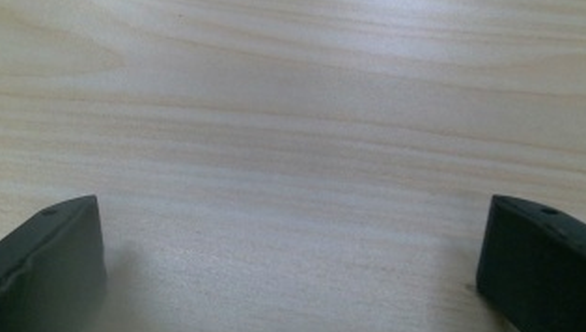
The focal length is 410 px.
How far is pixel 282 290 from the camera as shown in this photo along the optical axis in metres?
0.10

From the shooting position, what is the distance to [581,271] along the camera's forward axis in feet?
0.22

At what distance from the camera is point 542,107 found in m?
0.13

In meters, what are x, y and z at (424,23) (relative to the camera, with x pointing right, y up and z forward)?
(0.045, 0.049, 0.146)

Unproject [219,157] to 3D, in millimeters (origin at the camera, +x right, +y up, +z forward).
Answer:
(-21, 2, 113)

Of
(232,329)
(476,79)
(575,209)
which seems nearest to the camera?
(232,329)

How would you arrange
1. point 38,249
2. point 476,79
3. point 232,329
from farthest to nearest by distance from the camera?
point 476,79 > point 232,329 > point 38,249

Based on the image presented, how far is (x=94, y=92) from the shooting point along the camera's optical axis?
0.399ft

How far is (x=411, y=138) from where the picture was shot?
0.12 metres

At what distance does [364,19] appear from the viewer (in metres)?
0.15

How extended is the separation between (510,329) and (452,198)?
0.03 meters

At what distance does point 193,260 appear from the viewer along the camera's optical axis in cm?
9.8

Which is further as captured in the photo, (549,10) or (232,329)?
(549,10)

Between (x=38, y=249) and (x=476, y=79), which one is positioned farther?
(x=476, y=79)

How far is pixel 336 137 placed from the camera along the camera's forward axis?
0.395 feet

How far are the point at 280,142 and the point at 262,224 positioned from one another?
26mm

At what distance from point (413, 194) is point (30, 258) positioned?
3.59 inches

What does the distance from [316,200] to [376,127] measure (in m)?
0.03

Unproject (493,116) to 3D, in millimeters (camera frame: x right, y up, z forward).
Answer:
(60, 15, 128)

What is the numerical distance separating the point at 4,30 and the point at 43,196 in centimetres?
7.0

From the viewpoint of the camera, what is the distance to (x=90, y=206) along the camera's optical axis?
78mm

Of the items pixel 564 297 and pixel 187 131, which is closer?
pixel 564 297

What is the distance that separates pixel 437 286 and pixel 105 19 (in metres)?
0.13
